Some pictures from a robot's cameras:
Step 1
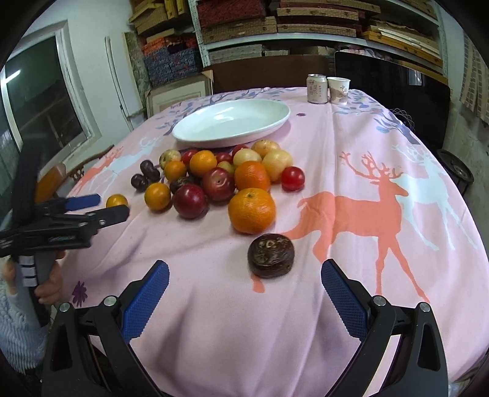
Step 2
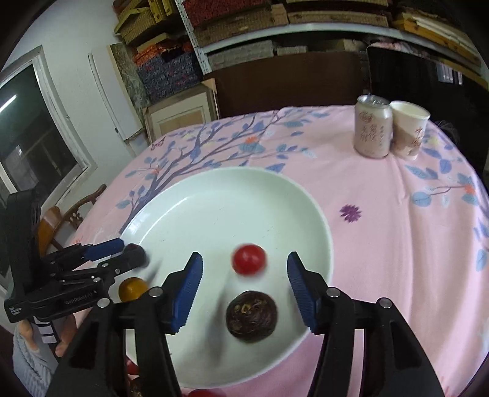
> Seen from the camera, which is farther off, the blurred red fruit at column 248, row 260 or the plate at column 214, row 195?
Looks like the plate.
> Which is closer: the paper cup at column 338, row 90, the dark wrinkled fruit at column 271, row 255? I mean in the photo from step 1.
The dark wrinkled fruit, it seems.
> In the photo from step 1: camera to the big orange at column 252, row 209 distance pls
That's 17.0cm.
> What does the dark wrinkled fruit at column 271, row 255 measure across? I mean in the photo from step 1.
Somewhere near 4.0cm.
